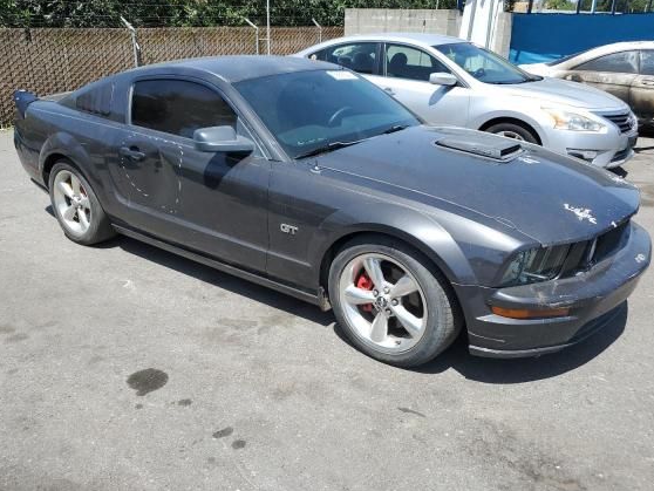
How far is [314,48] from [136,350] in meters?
5.33

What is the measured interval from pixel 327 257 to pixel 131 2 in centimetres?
1224

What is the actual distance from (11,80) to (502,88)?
26.7 ft

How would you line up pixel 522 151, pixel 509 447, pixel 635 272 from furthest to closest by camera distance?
pixel 522 151, pixel 635 272, pixel 509 447

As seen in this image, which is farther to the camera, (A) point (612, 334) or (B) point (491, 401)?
(A) point (612, 334)

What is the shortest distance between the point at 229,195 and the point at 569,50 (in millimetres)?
12808

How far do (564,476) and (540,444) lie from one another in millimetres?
196

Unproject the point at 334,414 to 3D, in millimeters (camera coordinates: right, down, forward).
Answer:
(36, 805, 2940)

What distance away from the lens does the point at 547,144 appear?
6.26 meters

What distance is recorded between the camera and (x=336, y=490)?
2.48 m

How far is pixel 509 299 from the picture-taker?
2.84 meters

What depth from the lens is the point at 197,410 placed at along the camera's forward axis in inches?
117

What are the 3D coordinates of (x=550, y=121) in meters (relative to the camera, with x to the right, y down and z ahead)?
(2.26, -1.26, 6.22)

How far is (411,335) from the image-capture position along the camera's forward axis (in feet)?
10.5

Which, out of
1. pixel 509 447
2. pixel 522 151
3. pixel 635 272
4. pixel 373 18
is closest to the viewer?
pixel 509 447

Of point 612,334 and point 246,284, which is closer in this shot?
point 612,334

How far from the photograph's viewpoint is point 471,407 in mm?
3003

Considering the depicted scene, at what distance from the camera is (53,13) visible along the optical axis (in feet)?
40.5

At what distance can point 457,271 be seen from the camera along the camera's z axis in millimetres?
2891

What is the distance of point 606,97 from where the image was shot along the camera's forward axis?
686 cm

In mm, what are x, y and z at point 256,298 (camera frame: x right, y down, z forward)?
(-478, 355, 4121)

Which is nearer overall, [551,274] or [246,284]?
[551,274]

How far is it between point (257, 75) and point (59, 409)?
233cm
